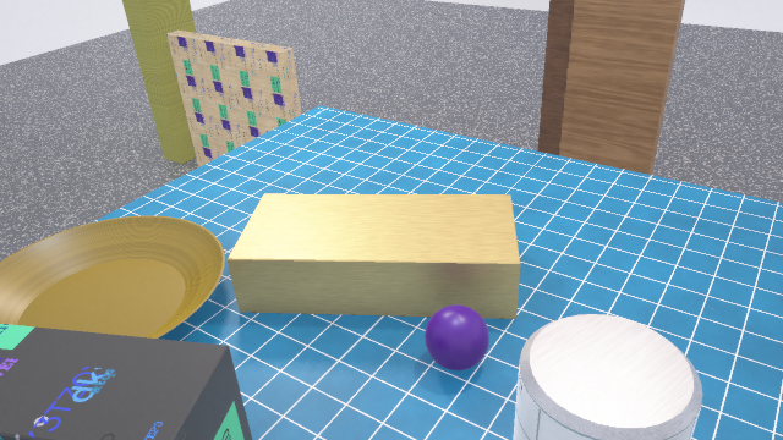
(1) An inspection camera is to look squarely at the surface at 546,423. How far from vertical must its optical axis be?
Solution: 90 degrees.
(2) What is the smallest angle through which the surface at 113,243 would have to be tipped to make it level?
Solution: 33 degrees.
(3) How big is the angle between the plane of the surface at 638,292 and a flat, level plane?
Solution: 0 degrees.
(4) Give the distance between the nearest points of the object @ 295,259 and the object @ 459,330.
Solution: 2.3 centimetres.
